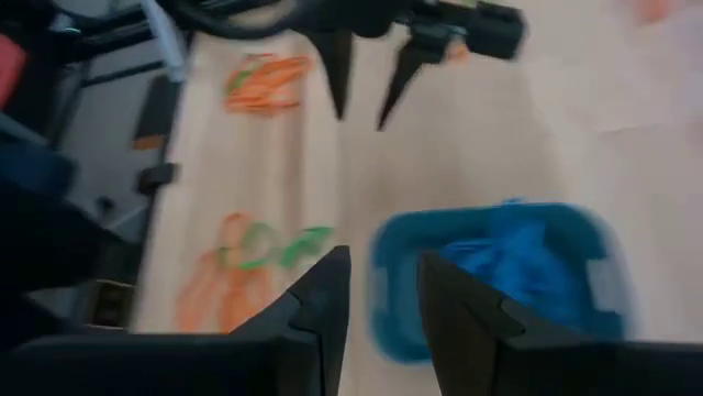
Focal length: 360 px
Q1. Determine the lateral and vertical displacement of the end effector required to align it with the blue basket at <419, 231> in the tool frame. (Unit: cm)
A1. right: 4.2 and down: 6.5

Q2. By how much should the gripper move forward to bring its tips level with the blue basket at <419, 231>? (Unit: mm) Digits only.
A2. 157

